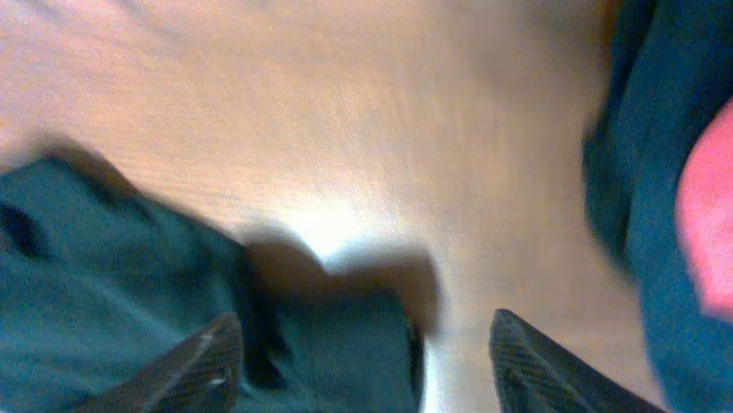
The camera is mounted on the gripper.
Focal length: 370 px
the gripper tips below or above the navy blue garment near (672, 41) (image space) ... below
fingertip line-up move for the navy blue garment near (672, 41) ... 13.0cm right, 6.9cm up
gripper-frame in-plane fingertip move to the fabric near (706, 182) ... 13.1cm right, 2.0cm up
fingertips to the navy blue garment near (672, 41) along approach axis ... 9.8cm
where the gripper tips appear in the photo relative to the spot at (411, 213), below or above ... below
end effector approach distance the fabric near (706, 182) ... 6.1cm
